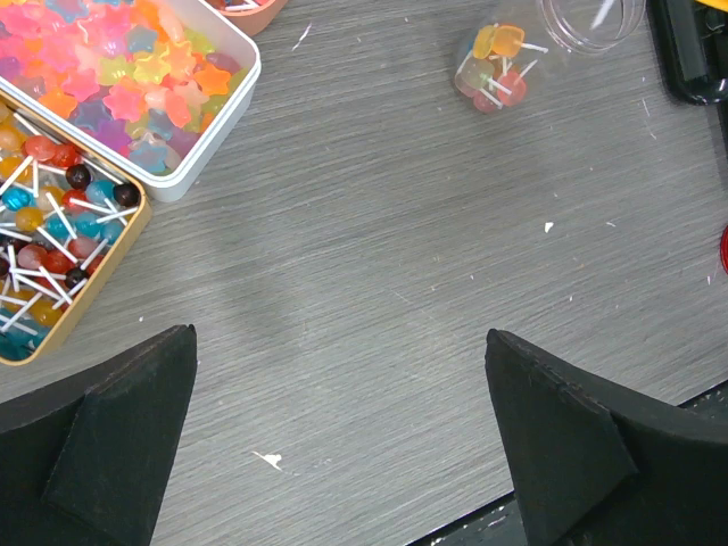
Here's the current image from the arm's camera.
Question: Would you say the spot at (617, 113) lies more than 60 cm from where the camera is? Format: JSON
Answer: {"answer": false}

Question: Between the spot at (319, 524) and the spot at (564, 115), which is further from where the shot was taken? Format: JSON
Answer: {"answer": "spot at (564, 115)"}

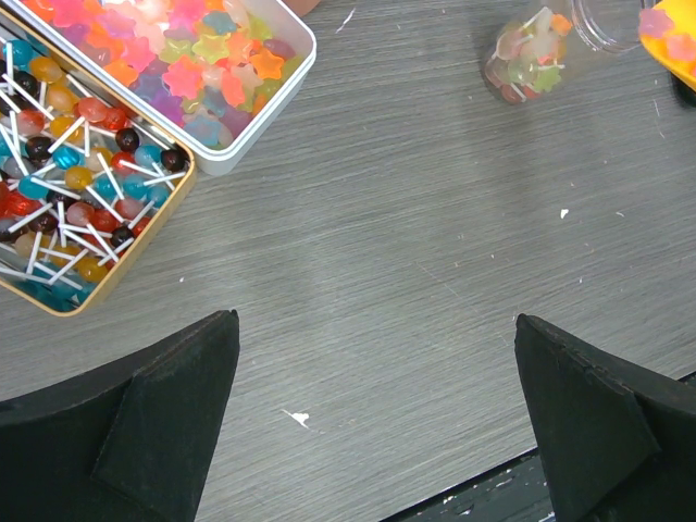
Question: Would you say the spot at (26, 472) lies more than 3 cm from where the camera is? Format: JSON
Answer: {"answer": true}

Question: Between the spot at (381, 262) and the spot at (305, 61), which is further from where the shot was taken? Format: JSON
Answer: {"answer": "spot at (381, 262)"}

